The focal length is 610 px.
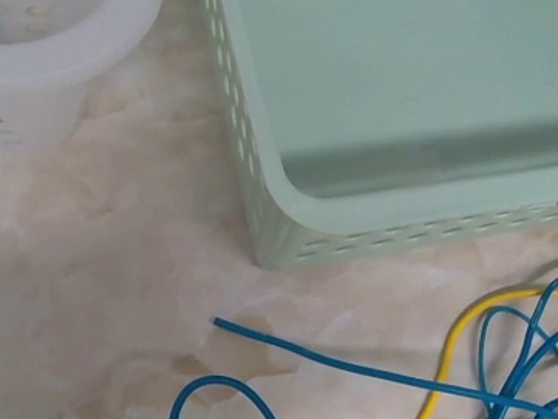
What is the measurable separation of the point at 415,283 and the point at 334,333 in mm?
41

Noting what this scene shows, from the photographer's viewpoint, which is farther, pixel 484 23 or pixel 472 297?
pixel 484 23

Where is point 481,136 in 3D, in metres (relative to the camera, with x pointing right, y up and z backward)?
(0.092, 0.033, -0.281)

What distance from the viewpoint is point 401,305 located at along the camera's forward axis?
24.4 cm

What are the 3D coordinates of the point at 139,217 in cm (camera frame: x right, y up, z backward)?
(-5.5, -0.3, -24.0)

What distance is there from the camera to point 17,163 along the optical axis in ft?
0.79

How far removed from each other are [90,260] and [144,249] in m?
0.02

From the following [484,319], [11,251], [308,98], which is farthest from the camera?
[308,98]

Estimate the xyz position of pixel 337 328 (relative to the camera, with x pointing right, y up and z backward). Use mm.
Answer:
(23, -46, -235)

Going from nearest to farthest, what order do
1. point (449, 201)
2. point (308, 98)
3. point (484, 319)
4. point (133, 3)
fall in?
point (133, 3) → point (449, 201) → point (484, 319) → point (308, 98)

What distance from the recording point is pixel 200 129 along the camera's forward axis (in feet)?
0.85

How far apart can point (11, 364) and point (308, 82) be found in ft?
0.55

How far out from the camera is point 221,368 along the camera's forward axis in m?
0.22

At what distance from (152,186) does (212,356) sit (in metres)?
0.07

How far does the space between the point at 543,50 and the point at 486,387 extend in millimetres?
174

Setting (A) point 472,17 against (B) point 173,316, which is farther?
(A) point 472,17

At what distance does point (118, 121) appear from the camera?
255mm

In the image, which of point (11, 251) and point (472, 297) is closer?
point (11, 251)

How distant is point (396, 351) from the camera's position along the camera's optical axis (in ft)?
0.77

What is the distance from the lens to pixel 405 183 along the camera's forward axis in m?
0.26

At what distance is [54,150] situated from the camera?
244 mm

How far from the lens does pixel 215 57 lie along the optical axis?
25.5cm

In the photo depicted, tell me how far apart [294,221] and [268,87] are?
125 millimetres
